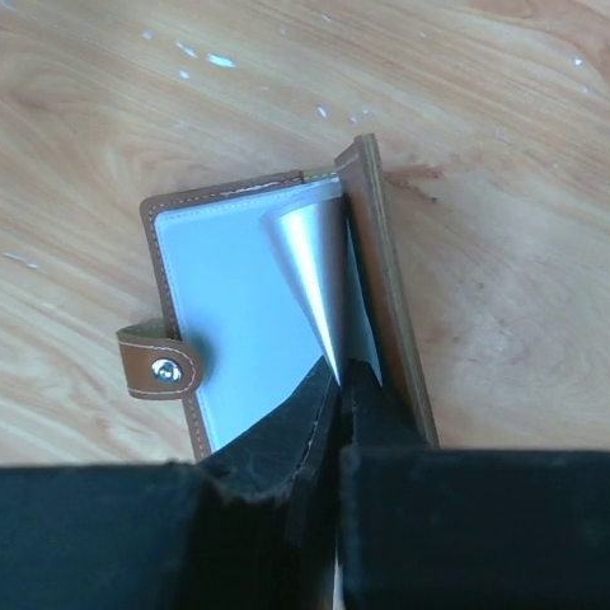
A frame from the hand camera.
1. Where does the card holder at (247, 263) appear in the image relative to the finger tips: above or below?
In the image, the card holder at (247, 263) is above the finger tips.
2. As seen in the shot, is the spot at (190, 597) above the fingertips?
No.
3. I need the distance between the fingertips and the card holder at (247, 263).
The separation between the fingertips and the card holder measures 4.8 cm.
